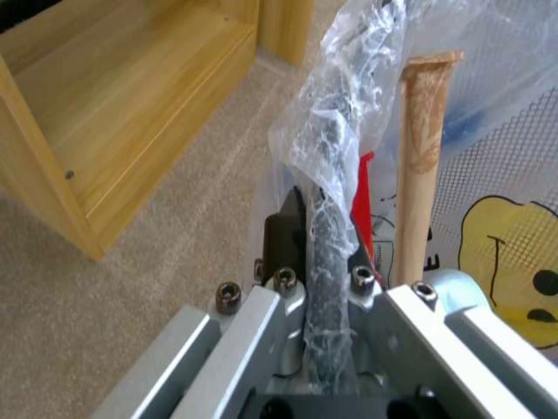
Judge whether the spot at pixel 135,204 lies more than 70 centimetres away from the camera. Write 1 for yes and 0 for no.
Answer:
0
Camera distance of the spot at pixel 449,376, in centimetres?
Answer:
6.6
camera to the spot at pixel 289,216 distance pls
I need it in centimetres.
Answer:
12.0
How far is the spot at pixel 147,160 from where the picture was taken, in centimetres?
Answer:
52.3
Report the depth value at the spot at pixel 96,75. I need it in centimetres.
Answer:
56.0
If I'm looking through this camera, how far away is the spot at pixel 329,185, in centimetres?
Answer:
10.7
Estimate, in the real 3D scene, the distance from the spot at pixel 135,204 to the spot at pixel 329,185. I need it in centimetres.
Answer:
51.5
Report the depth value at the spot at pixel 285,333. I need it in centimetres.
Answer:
9.7
